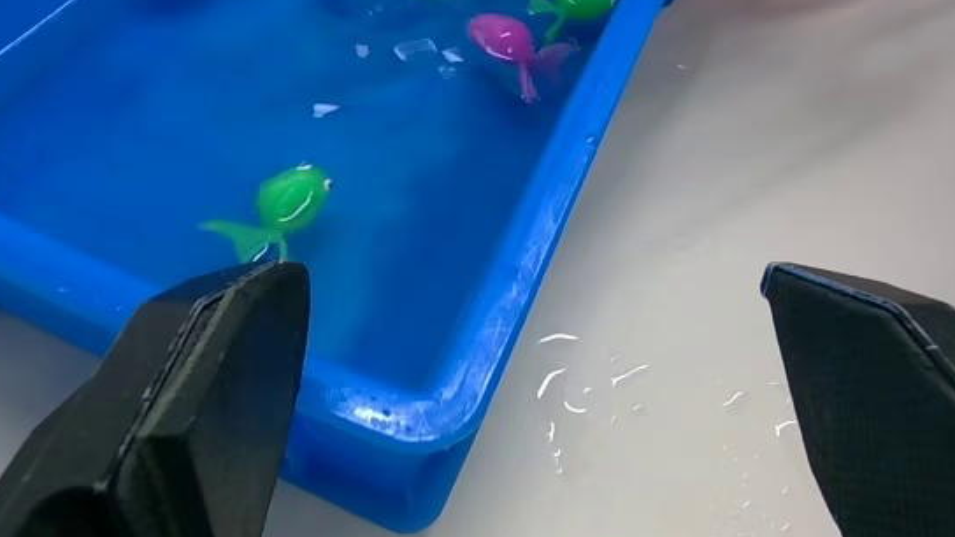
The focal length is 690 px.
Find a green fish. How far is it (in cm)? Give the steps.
Location: (292, 199)
Edge pixels: (235, 247), (331, 182)
Apparent size = sqrt((331 - 235)^2 + (247 - 182)^2) = 116 px
Actual size: about 3.5 cm
Depth = focal length * actual size / apparent size = 690 * 3.5 / 116 = 20.8 cm
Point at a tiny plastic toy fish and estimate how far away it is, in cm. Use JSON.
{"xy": [583, 0], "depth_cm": 26.0}
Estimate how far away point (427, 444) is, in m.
0.110
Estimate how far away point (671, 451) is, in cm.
20.3
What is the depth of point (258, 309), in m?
0.075
